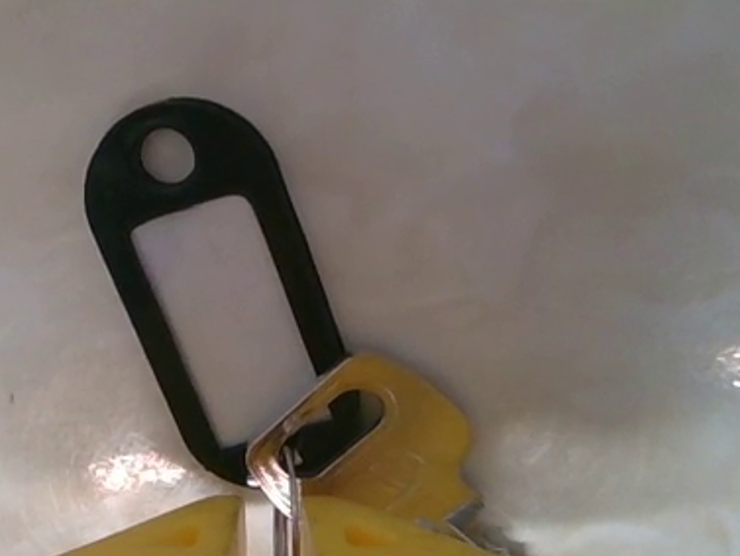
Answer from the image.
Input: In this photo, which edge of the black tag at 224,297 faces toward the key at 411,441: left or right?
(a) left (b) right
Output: b
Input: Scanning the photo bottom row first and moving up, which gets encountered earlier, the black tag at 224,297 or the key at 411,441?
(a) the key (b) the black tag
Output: a
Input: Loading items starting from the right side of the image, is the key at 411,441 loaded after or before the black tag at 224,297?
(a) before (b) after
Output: a
